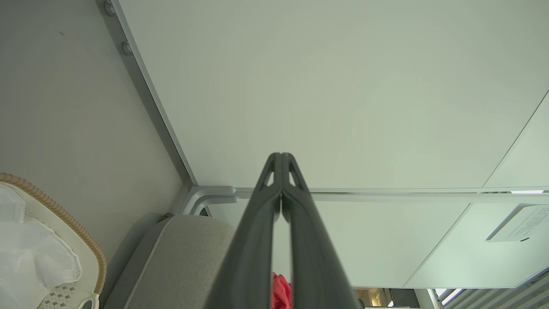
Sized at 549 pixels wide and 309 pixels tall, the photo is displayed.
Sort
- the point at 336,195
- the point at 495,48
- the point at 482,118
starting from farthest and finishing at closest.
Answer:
the point at 336,195 > the point at 482,118 > the point at 495,48

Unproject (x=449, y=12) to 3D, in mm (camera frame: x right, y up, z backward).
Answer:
(412, 354, -462)

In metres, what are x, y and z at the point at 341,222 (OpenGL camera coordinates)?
(0.289, -0.264, -0.906)

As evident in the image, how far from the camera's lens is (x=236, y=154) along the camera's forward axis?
77.1 cm

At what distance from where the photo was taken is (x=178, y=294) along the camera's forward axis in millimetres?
530

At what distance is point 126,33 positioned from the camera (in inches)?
21.63

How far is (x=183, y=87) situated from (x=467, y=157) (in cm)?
95.2

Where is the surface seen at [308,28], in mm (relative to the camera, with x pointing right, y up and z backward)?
(85, 344, -525)

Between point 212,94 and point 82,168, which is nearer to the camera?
point 82,168

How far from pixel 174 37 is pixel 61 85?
0.293m

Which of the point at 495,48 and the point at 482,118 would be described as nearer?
the point at 495,48

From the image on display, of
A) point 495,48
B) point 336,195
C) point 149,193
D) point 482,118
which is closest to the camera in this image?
point 495,48

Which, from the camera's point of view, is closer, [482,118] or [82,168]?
[82,168]

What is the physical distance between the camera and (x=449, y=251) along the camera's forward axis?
0.967 metres

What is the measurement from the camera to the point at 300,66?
581 mm

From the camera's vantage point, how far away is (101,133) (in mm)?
555

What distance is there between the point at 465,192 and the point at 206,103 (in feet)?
3.216

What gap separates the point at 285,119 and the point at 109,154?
0.531 m

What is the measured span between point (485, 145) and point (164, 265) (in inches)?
41.98

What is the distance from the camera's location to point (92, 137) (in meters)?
0.529

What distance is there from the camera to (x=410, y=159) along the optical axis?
2.369 ft

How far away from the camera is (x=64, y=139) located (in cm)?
46.0

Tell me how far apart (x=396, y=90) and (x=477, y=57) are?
0.197 metres
